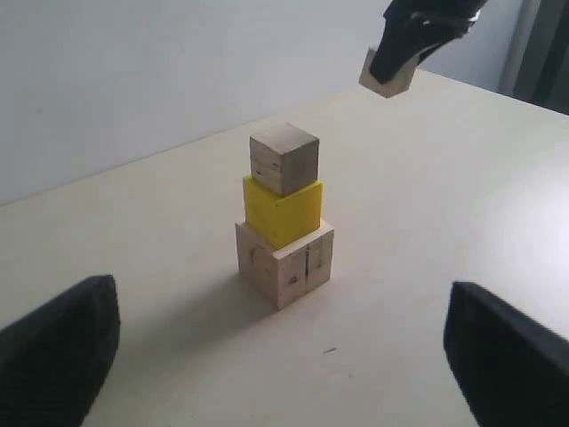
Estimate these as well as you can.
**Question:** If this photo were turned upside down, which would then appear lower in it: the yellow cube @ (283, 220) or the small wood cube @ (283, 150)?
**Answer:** The small wood cube

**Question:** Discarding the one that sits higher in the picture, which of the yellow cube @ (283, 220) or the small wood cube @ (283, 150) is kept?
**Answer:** The yellow cube

